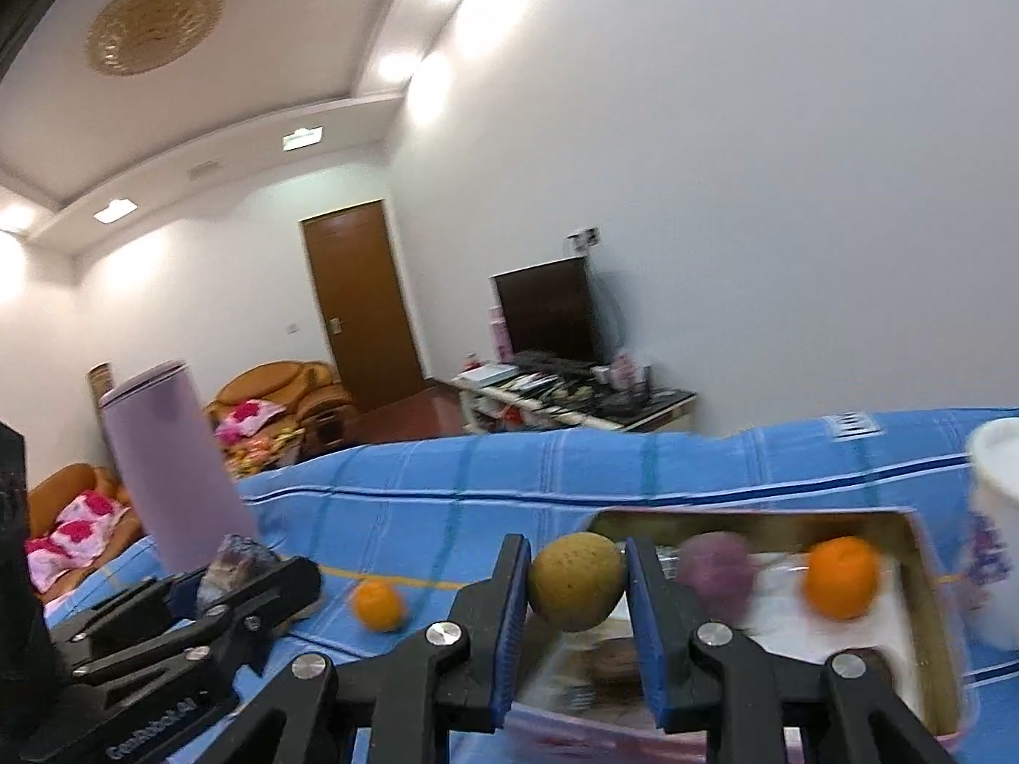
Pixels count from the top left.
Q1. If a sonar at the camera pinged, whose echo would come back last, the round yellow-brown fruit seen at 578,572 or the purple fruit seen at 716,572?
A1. The purple fruit

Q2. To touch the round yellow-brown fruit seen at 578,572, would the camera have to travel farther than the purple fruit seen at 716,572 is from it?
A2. No

